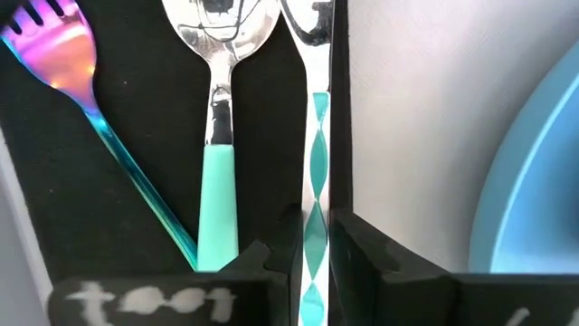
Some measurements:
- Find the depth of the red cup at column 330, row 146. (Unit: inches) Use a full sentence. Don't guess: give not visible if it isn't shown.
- not visible
- Tell me the distance from the viewpoint to point column 332, row 163. (Unit: inches) Use a full sentence.
- The camera is separated from point column 332, row 163 by 4.8 in.
- Locate a teal-handled utensil and estimate the distance from the camera (inches). Don't guess: give not visible if it isn't shown.
- column 314, row 182, 4.5 in
